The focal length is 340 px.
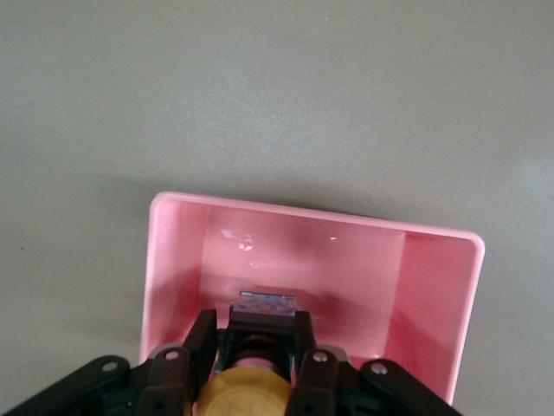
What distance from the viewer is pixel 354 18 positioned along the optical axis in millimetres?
199

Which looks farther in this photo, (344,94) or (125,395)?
(344,94)

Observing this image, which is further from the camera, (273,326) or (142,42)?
(142,42)

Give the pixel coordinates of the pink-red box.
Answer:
(306,250)

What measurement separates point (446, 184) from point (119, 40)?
0.22 meters

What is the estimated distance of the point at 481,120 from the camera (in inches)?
8.06

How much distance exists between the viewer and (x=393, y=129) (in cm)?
20.6

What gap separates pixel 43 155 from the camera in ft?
0.69

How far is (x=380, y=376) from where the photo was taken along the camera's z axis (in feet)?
0.34

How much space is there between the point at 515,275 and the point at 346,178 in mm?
128

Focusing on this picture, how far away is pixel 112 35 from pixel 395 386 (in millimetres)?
234

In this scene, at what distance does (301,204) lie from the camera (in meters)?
0.21

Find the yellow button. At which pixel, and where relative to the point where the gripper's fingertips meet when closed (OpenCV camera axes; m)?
[248, 393], offset (0.000, 0.004, -0.049)

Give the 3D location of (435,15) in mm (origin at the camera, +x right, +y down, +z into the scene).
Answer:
(93, -116, 198)

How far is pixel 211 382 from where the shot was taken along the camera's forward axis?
119mm

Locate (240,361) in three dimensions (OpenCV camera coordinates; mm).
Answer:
(-15, 60, 131)

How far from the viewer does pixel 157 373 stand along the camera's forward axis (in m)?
0.11

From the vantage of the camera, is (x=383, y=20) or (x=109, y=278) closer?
(x=383, y=20)

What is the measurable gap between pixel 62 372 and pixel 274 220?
0.595 ft
